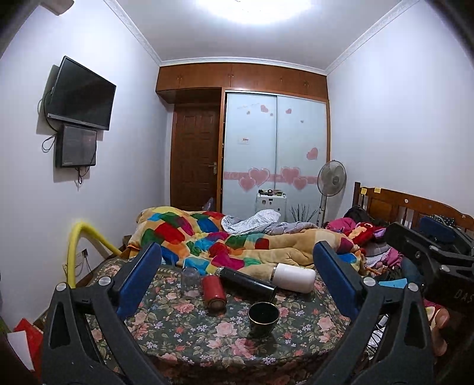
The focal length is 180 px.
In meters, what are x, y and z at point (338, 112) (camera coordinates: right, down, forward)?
(1.342, -1.048, 2.014)

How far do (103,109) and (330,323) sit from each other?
1.881 m

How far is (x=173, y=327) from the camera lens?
1.147 feet

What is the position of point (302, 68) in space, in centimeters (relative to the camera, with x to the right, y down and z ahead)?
(95.9, -181.2, 212.3)

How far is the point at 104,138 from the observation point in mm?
1281

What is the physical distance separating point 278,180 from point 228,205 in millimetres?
749

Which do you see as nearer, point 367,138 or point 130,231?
point 367,138

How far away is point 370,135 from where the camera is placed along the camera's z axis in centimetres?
139.2

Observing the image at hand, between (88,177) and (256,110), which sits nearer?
(88,177)

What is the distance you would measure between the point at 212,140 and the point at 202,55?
4.634 feet

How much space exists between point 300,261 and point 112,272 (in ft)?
2.836

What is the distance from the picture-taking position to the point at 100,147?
4.042ft

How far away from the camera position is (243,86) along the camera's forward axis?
219.1cm

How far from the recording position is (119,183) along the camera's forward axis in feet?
5.310

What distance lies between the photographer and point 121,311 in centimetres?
6.0

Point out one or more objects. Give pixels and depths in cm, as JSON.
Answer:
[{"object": "floral-clothed desk", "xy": [189, 335], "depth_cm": 33.3}]

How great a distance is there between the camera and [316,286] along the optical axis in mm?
546

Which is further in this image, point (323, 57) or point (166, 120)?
point (166, 120)
